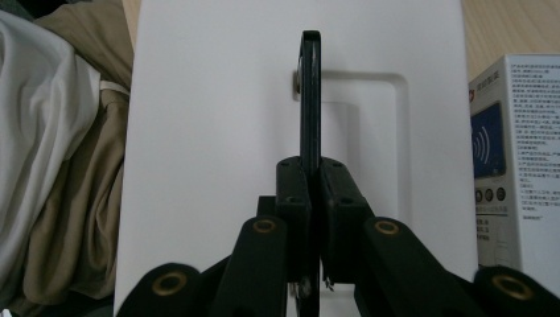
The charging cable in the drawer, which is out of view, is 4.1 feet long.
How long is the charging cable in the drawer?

4.1 feet

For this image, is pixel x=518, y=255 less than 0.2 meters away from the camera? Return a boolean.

true

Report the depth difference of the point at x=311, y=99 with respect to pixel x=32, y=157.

-0.205 meters

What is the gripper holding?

A thin, dark phone, seen edge-on.

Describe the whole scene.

A black two-jawed gripper reaches over a smooth white surface with a molded groove in it. Some white and tan cloth lies on the left, and a printed box with a blue picture and small text stands on the right. Part of a light wooden surface shows at the top right.

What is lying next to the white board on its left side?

White and tan fabric is lying next to the white board on its left.

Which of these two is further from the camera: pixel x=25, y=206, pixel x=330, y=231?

pixel x=25, y=206

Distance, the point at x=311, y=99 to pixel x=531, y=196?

0.137 meters

